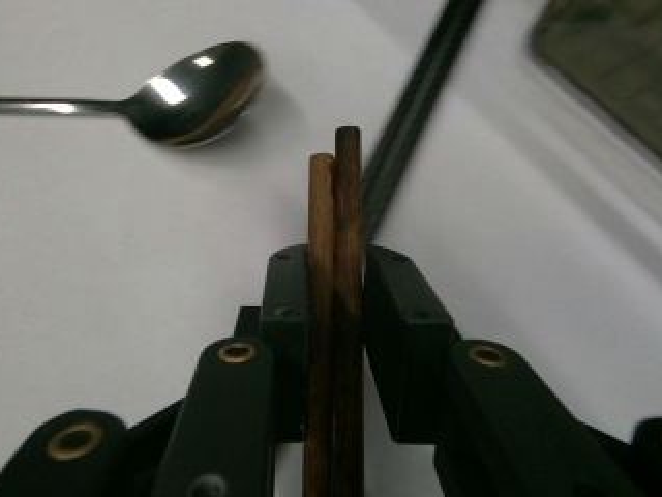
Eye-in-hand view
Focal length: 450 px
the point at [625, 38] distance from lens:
5 in
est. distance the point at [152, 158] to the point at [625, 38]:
6 in
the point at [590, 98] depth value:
6 in
